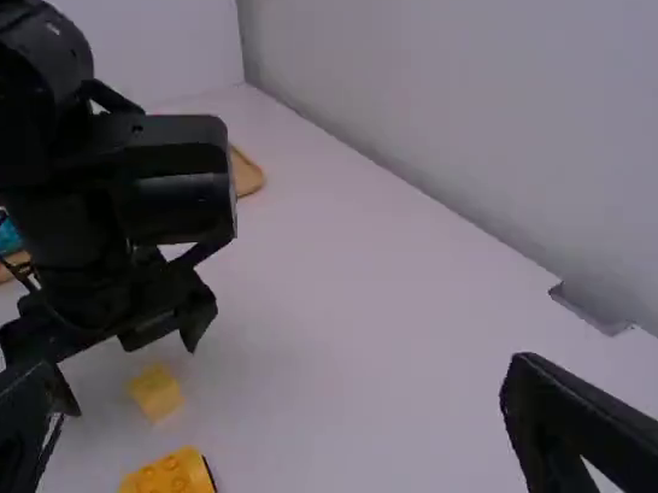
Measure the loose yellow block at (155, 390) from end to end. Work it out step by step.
Physical size ~ 4.3 cm
Endpoints: (142, 371), (171, 414)
Apparent size = sqrt((171 - 142)**2 + (414 - 371)**2) = 52 px
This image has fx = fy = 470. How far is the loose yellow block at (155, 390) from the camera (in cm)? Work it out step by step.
Distance from the camera = focal length * physical size / apparent size = 470 * 4.3 / 52 = 38.9 cm
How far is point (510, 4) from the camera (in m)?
0.450
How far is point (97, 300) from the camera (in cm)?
28.3
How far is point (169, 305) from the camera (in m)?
0.312
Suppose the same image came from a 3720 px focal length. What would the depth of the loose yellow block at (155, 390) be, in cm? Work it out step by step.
Distance from the camera = focal length * physical size / apparent size = 3720 * 4.3 / 52 = 307.6 cm
